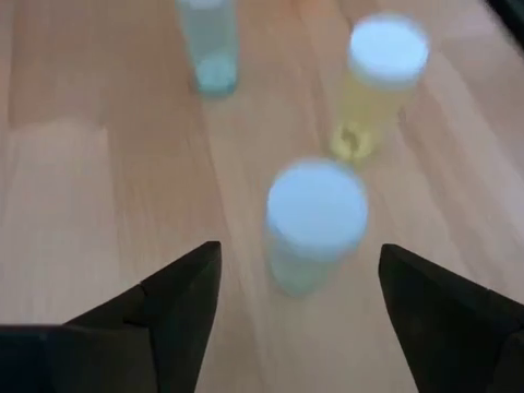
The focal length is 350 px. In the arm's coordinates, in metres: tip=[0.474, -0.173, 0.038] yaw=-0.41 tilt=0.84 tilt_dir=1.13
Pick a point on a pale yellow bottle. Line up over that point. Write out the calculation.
Pale yellow bottle: at (389, 44)
Spot straight below the gripper: (302, 261)
Gap right in the picture ≈ 0.028 m
Gap up in the picture ≈ 0.063 m
Picture right, in the arm's axes = (cos(yaw), sin(yaw)) = (cos(-0.41), sin(-0.41)) = (0.917, -0.399)
Picture up, in the arm's axes = (-sin(yaw), cos(yaw)) = (0.399, 0.917)
Move = gap right * picture right + gap up * picture up = 0.028 * (0.917, -0.399) + 0.063 * (0.399, 0.917) = (0.051, 0.047) m
Target = tip + move = (0.474, -0.173) + (0.051, 0.047) = (0.525, -0.126) m
Distance to move = sqrt(0.051^2 + 0.047^2) = 0.069 m
Lined up to begin with (within 0.02 m)? 0.069 >= 0.02, so no
